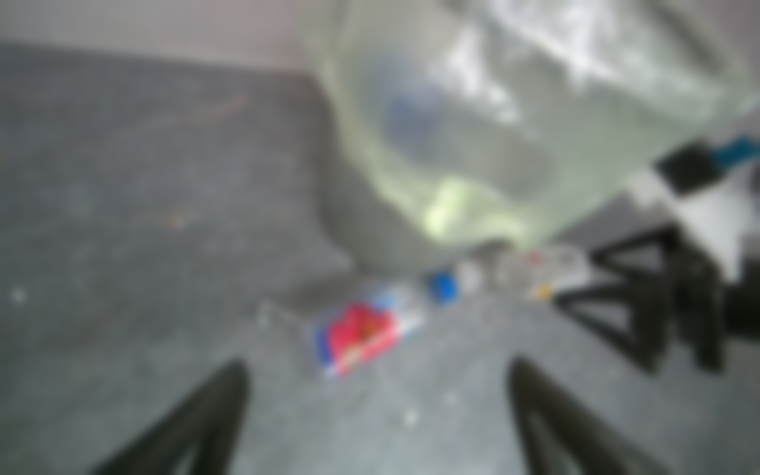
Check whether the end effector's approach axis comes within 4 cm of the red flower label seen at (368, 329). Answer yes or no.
No
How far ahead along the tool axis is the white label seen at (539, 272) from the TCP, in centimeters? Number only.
20.9
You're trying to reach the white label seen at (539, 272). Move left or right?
right
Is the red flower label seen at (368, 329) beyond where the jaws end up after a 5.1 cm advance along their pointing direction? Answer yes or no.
Yes
